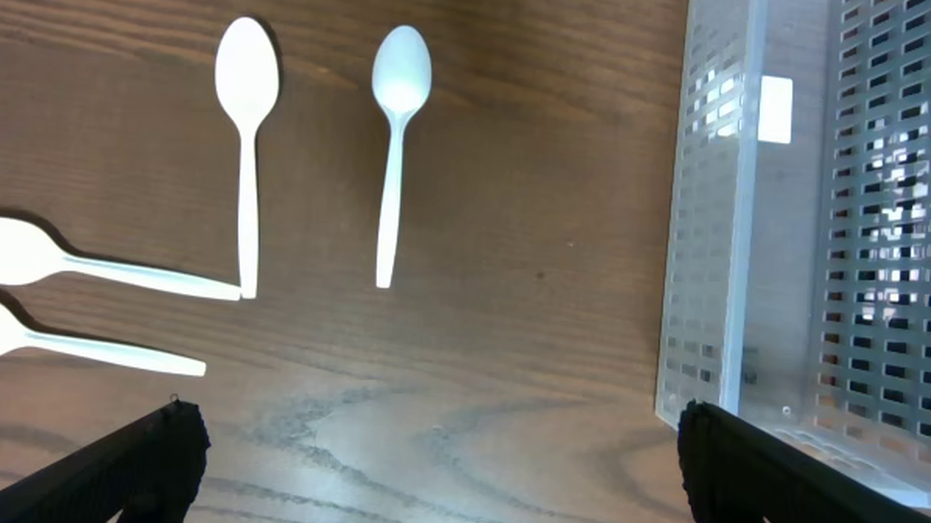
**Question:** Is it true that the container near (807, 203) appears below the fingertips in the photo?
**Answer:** No.

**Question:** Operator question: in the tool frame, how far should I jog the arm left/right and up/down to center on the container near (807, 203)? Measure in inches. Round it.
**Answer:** Right by 10 in; down by 2 in.

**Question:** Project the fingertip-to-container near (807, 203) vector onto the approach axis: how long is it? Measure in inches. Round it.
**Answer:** 10 in.

